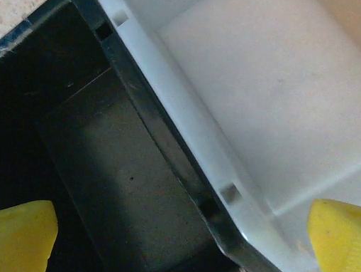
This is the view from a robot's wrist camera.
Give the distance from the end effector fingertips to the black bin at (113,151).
120 mm, roughly.
